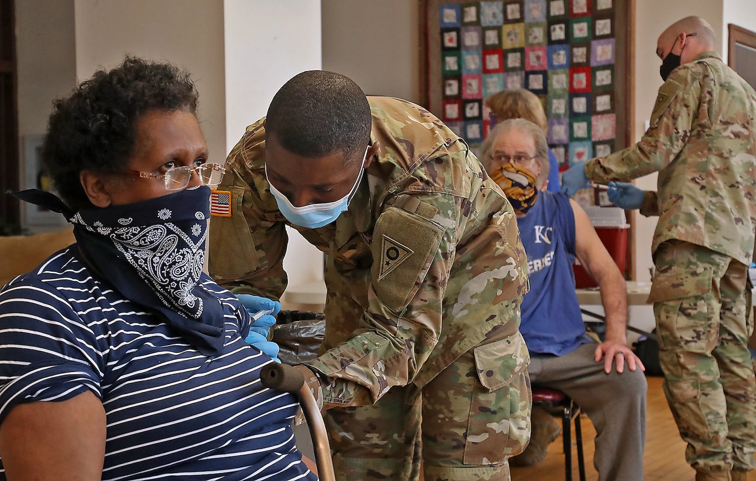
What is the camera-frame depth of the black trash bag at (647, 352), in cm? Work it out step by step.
Edges: (653, 329), (662, 376)
Real span across the view ≈ 31.1 cm
Span in pixels = sqrt((662 - 653)^2 + (376 - 329)^2) = 48 px
Focal length ≈ 710 px
Depth = focal length * real span / span in pixels = 710 * 31.1 / 48 = 460.0 cm
